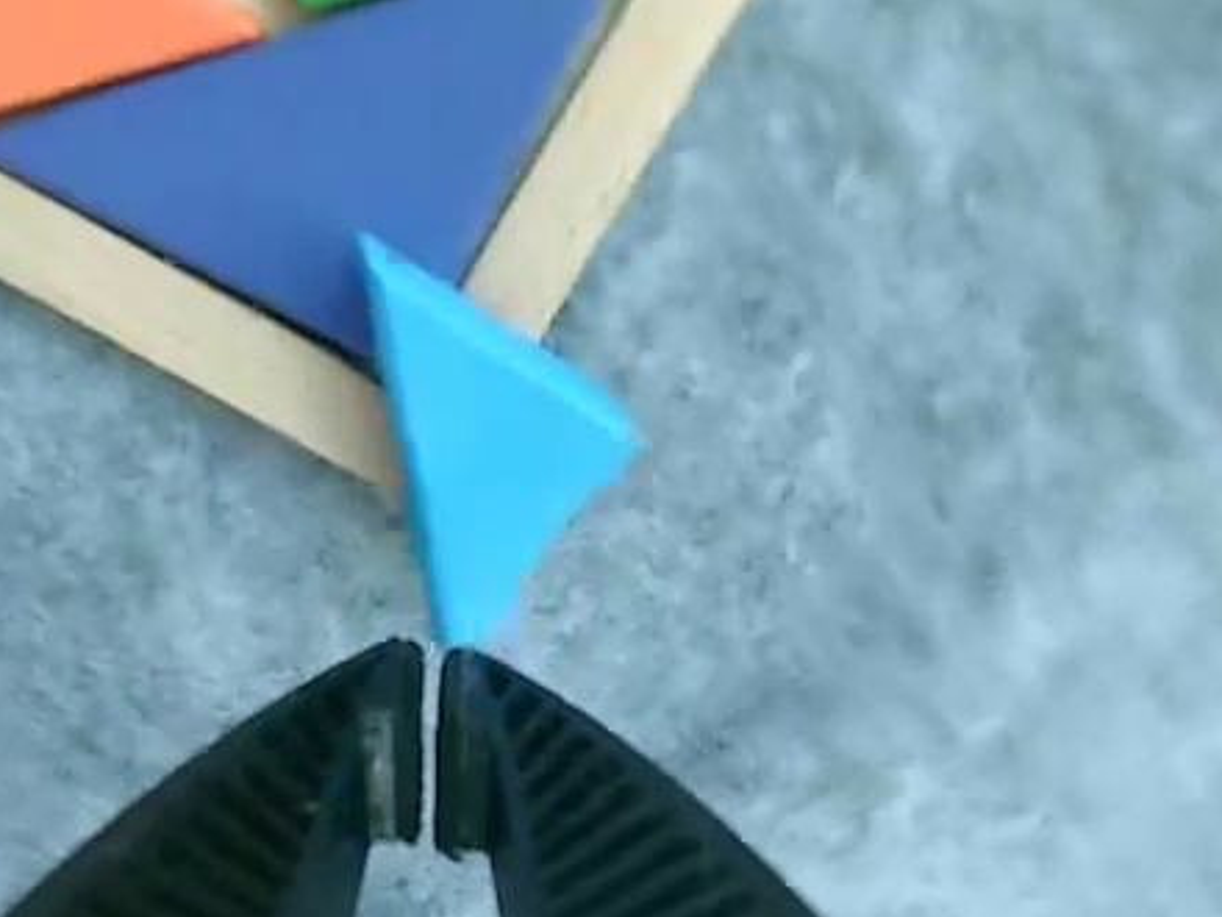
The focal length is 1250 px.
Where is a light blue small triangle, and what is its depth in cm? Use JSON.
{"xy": [509, 440], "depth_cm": 12.2}
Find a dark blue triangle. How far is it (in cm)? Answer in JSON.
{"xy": [384, 120], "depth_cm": 12.0}
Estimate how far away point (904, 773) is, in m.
0.152
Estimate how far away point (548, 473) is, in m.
0.124
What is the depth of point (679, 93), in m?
0.119
